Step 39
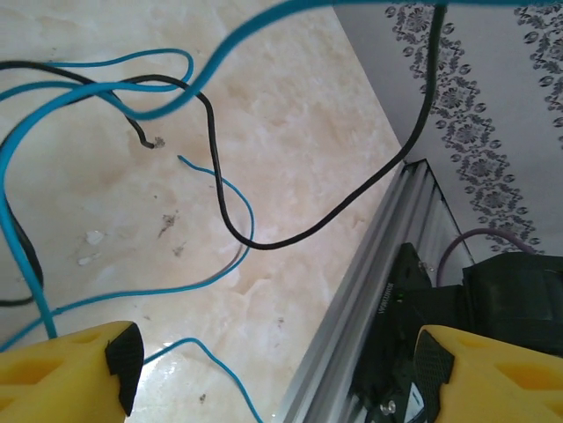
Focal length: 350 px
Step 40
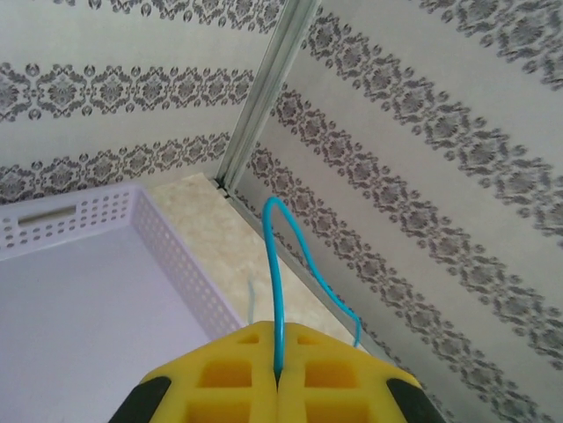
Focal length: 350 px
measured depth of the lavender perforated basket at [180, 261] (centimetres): 48.3
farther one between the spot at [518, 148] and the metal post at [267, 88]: metal post at [267, 88]
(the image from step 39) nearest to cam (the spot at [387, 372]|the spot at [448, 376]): spot at [448, 376]
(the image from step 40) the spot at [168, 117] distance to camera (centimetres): 55.1
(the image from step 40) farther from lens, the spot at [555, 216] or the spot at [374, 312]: spot at [374, 312]
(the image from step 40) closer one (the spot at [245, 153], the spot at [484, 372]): spot at [484, 372]
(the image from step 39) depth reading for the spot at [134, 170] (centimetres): 18.0
